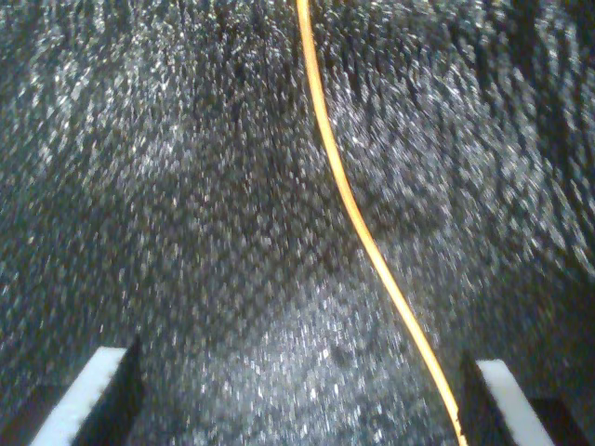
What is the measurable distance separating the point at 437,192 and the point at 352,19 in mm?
105

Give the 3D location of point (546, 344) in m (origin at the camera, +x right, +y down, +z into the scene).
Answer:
(0.140, 0.071, 0.331)

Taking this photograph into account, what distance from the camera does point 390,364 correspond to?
0.328 metres

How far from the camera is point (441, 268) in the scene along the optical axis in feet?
1.062

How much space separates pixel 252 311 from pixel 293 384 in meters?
0.049

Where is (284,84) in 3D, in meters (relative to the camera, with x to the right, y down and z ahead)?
(-0.011, -0.075, 0.308)

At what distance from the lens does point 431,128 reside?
31.5 centimetres

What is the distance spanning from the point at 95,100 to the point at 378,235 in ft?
0.559

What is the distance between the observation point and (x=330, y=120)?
1.021 ft

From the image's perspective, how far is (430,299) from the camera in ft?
1.068

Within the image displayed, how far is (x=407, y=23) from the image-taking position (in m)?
0.307

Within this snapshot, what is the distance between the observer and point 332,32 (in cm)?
30.6

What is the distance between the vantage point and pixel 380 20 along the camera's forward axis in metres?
0.306

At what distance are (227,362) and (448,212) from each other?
0.498 ft

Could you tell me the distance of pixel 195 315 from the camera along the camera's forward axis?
319mm

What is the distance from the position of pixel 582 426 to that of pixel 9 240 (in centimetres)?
34.4

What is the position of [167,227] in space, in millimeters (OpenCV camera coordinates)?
(-75, 3, 313)

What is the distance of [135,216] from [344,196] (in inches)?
4.55
